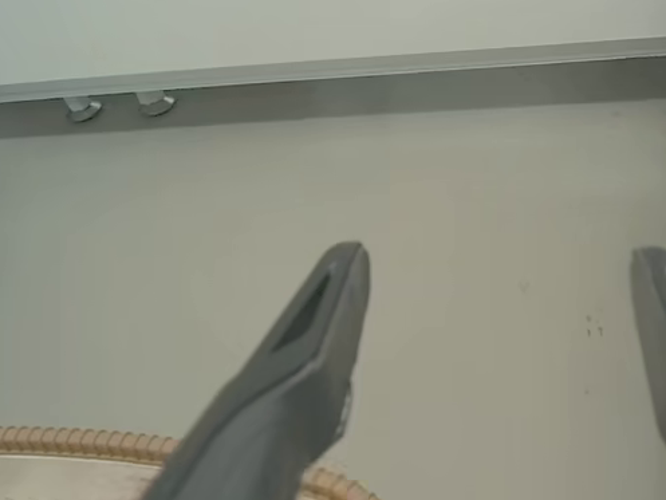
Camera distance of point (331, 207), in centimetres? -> 59.7cm
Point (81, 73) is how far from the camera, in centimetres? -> 69.1cm
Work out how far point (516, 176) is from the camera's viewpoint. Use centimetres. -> 56.2cm
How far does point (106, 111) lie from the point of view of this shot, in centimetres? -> 80.0cm
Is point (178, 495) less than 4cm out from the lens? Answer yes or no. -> no
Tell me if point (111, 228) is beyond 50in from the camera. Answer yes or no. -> no
